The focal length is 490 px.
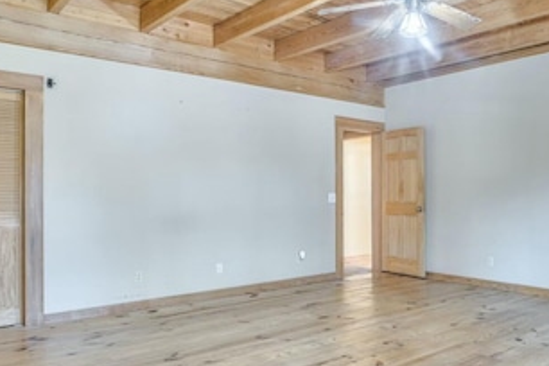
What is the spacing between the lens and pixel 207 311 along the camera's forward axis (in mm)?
4835

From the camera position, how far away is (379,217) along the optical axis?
7.07 m

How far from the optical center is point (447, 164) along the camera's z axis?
621cm

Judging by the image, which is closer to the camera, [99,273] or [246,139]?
[99,273]

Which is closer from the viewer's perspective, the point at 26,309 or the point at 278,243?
the point at 26,309

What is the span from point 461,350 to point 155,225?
3.19 metres

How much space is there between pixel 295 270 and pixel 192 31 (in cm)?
302

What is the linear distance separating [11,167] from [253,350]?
267 centimetres

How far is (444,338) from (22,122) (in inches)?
158

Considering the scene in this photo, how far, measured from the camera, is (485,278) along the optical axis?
5.74 m

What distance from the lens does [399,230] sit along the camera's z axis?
6706 mm

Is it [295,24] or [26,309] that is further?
[295,24]

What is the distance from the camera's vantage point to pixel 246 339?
389 cm

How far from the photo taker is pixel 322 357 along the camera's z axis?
134 inches

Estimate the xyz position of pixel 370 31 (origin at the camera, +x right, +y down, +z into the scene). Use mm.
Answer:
(961, -1465, 4678)

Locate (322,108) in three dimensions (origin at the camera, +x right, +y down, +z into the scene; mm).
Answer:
(672, -975, 6424)

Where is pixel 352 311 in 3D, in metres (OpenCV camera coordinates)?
(0.80, 1.28, 4.73)

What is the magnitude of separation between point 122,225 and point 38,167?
2.91ft

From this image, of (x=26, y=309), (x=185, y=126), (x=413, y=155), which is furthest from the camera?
(x=413, y=155)

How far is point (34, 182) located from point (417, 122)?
465cm

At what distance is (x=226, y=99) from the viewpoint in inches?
222

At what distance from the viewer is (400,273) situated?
21.9ft

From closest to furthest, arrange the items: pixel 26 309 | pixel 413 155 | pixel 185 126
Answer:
pixel 26 309 < pixel 185 126 < pixel 413 155
